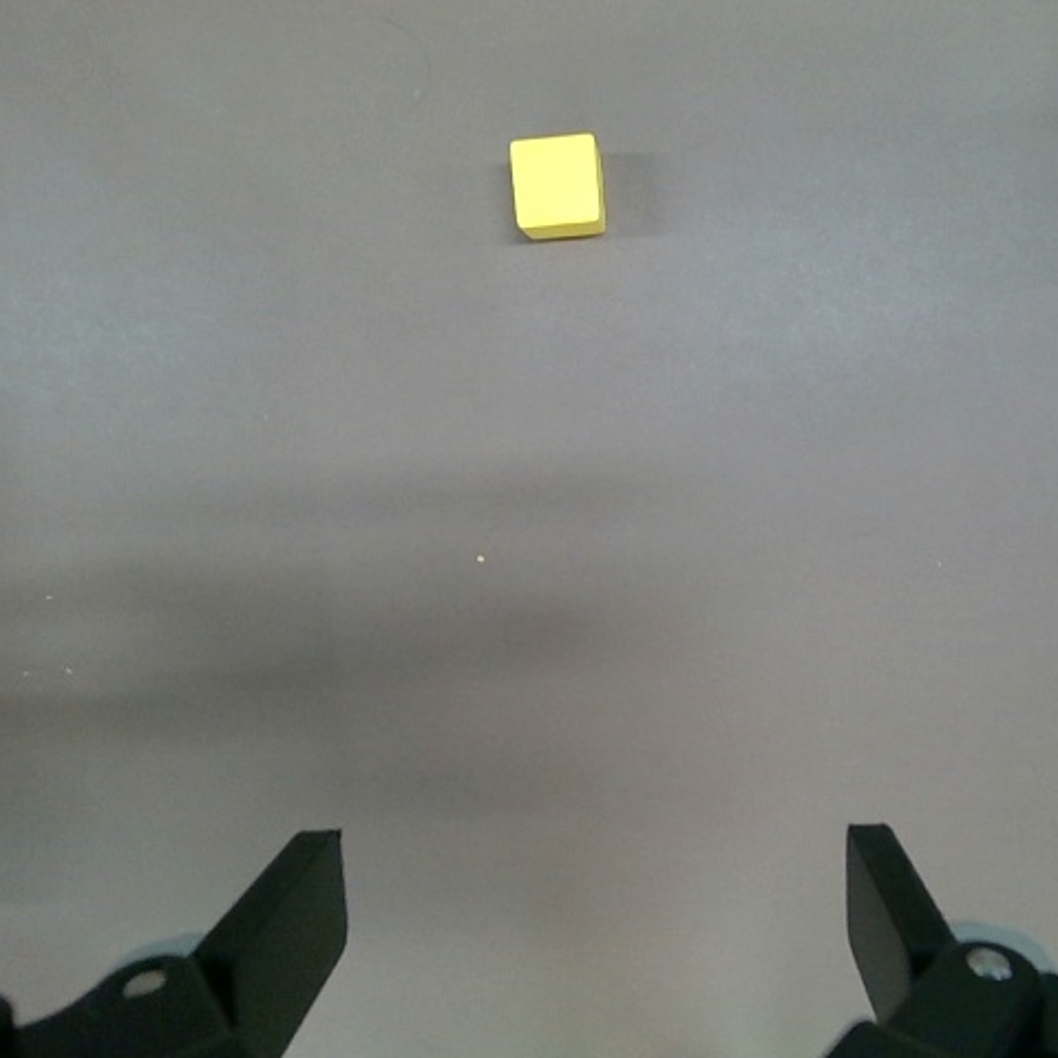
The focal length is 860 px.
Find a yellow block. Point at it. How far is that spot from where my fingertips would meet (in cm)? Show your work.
Where the fingertips would meet: at (596, 842), depth ≈ 16.4 cm
Yellow block: at (555, 173), depth ≈ 49.6 cm
Forward = object depth − fingertip depth = 49.6 − 16.4 = 33.2 cm
Right of the fingertips ≈ -4.6 cm
Down from the fingertips ≈ -26.8 cm
Distance = √(forward² + right² + down²) = √(33.2² + (-4.6)² + (-26.8)²) = 42.9 cm
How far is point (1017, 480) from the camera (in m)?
0.57
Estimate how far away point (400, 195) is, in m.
0.55
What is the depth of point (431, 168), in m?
0.55
